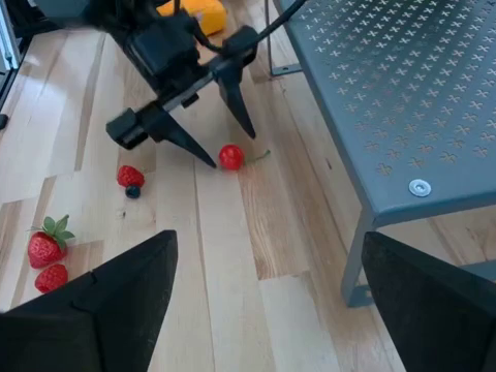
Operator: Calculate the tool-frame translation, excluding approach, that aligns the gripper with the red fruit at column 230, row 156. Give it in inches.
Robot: left by 0.8 in / down by 1.4 in
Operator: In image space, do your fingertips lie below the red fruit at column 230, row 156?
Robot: yes
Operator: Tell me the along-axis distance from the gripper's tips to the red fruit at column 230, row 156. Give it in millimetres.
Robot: 235 mm
